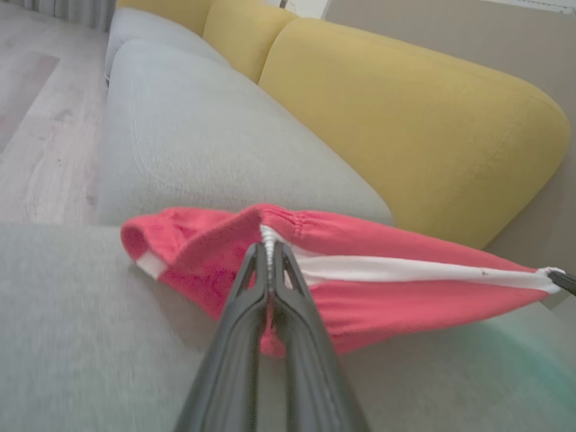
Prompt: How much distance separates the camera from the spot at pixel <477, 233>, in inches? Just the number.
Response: 28.7

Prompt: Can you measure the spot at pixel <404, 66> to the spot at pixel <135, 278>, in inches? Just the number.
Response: 32.2

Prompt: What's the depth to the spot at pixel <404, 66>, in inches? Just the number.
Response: 30.3

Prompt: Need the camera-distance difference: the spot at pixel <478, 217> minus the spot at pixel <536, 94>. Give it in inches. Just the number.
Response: 3.9

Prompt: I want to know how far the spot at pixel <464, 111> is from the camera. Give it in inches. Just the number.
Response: 24.7

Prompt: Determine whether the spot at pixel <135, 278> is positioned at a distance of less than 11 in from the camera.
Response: yes

